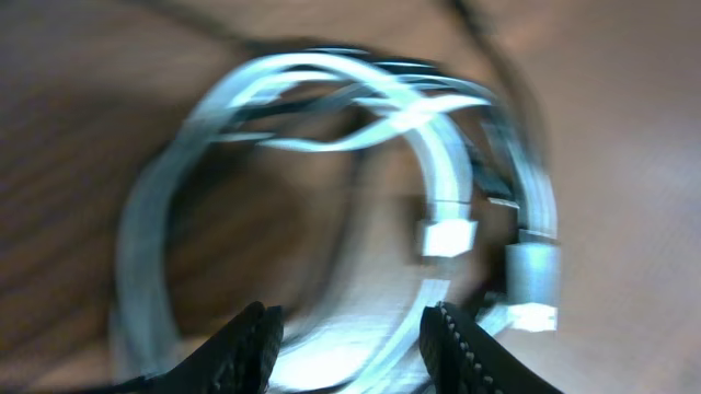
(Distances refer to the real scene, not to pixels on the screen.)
Report the point-to-point distance between the spot at pixel (x=507, y=212) and the spot at pixel (x=159, y=205).

146 millimeters

dist the spot at pixel (x=26, y=361) to the spot at pixel (x=112, y=69)?

101 millimeters

What distance is the spot at pixel (x=140, y=328) from the camera at?

122 millimeters

In this picture, how far from the camera is the spot at pixel (x=26, y=361)?

113 millimeters

distance camera the spot at pixel (x=271, y=192)

138 millimeters

